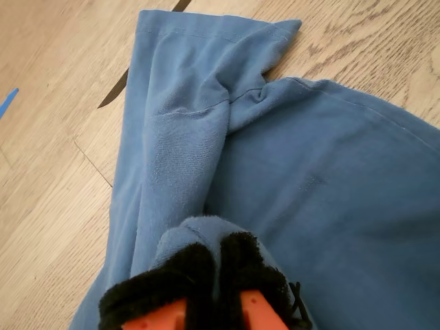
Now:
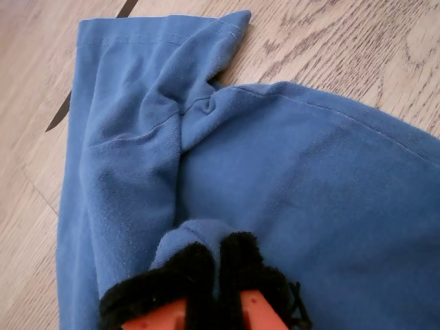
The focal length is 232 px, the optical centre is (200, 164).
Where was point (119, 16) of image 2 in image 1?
[174, 10]
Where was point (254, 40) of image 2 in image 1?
[299, 43]
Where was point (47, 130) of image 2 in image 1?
[99, 106]
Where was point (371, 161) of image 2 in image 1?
[395, 151]
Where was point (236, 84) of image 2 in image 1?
[281, 79]
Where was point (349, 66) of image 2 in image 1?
[382, 72]
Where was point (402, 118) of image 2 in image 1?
[423, 118]
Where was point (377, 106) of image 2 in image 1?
[402, 107]
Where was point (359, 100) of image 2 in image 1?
[388, 100]
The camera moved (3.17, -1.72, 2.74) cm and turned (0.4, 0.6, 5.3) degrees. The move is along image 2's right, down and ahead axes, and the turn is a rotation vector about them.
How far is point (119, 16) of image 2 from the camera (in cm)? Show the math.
In image 1: (174, 10)
Lens distortion: small
With the camera's turn undone = (174, 10) rotated by (-0.4, -0.6, -5.3) degrees = (158, 15)
Parallax in x = 158 - 119 = 39 px
Pixels from centre = 158 - 200 = -42 px
Depth = (focal length * move right - pixels from centre * move ahead) / parallax = (232 * 3.17 - (-42) * 2.74) / 39 = (735.44 - (-115.08)) / 39 = 850.52 / 39 = 21.8 cm
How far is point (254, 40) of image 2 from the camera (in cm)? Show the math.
In image 1: (299, 43)
Lens distortion: small
With the camera's turn undone = (299, 43) rotated by (-0.4, -0.6, -5.3) degrees = (284, 37)
Parallax in x = 284 - 254 = 30 px
Pixels from centre = 284 - 200 = 84 px
Depth = (focal length * move right - pixels from centre * move ahead) / parallax = (232 * 3.17 - 84 * 2.74) / 30 = (735.44 - 230.16) / 30 = 505.28 / 30 = 16.8 cm
